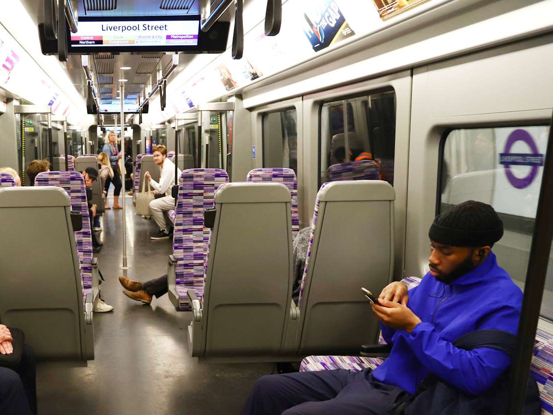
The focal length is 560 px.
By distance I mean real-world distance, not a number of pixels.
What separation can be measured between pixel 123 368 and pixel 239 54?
7.30 feet

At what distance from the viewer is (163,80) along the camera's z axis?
882 cm

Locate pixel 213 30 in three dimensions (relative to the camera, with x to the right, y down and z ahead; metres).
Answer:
(-0.54, -1.52, 4.83)

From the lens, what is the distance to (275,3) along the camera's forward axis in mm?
2693

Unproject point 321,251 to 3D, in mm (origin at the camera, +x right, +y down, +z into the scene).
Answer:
(230, 229, 2886)

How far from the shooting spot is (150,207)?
8817mm

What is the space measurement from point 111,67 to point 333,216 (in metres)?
8.57

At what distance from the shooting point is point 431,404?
1.89 m

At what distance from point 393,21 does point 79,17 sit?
9.94 feet

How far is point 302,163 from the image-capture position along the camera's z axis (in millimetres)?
5246

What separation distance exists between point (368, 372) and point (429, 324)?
543 millimetres

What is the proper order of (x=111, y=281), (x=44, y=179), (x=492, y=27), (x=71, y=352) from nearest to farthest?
(x=492, y=27) < (x=71, y=352) < (x=44, y=179) < (x=111, y=281)

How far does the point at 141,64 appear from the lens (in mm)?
9818

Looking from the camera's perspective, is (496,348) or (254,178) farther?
(254,178)

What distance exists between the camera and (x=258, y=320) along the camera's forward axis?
10.2 feet

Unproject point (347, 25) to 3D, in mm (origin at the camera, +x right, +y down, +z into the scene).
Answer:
(454, -1172, 3606)

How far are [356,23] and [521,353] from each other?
113 inches

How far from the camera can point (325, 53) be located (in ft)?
13.5

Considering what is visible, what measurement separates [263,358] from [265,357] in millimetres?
17

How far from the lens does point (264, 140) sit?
715 cm

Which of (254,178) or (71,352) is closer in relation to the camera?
(71,352)

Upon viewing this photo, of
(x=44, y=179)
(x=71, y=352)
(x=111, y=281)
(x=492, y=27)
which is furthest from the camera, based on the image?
(x=111, y=281)

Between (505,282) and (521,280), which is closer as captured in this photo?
(505,282)
